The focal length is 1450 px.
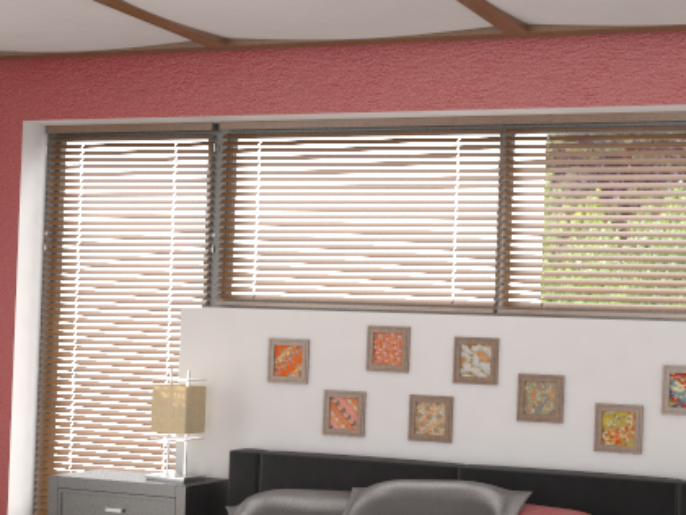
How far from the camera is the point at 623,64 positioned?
6071 millimetres

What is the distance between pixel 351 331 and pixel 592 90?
148 cm

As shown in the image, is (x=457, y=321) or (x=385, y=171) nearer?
(x=457, y=321)

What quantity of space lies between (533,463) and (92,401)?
8.05 feet

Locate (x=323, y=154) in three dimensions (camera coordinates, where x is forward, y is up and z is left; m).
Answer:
(6.89, 0.49, 0.09)

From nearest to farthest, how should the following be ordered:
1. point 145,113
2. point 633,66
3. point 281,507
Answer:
point 281,507 < point 633,66 < point 145,113

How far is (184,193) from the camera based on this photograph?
7.13 meters

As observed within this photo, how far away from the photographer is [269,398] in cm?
654

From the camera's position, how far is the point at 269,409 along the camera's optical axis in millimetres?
6541

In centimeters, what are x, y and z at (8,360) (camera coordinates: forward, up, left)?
(727, -52, 165)

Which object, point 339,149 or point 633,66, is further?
point 339,149

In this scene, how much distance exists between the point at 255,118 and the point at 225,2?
4.54 ft

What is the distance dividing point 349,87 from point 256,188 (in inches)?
28.3

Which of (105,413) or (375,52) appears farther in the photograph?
(105,413)

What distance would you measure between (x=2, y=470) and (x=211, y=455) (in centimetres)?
124

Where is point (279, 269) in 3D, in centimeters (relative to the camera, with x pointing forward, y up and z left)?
(687, -6, 30)

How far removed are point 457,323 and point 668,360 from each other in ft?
3.06

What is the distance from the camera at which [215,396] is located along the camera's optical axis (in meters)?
6.66

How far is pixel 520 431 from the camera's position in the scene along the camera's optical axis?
238 inches

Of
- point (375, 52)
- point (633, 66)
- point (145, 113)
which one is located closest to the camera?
point (633, 66)

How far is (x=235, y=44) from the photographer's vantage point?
6.51 metres

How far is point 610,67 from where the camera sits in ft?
20.0

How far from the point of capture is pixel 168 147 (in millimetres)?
7241
